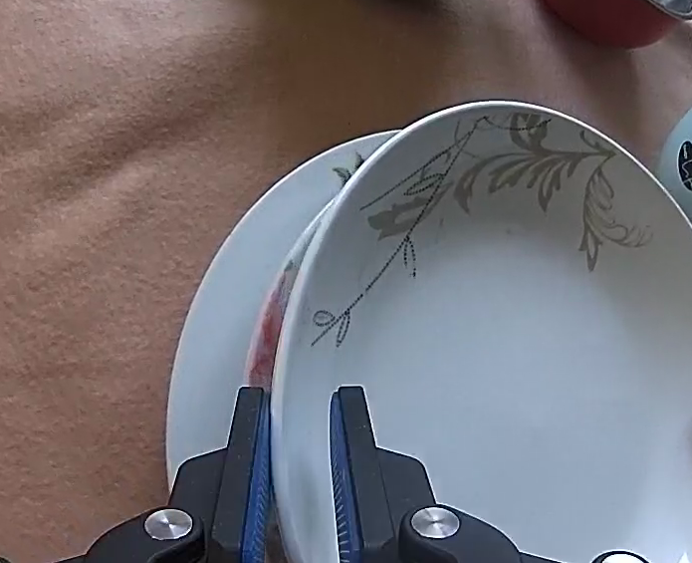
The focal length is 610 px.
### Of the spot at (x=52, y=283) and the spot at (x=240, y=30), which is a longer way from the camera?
spot at (x=240, y=30)

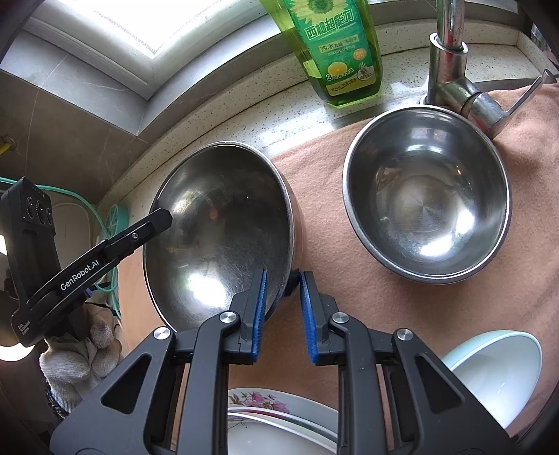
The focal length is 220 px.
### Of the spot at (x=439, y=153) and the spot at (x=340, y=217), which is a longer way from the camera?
spot at (x=340, y=217)

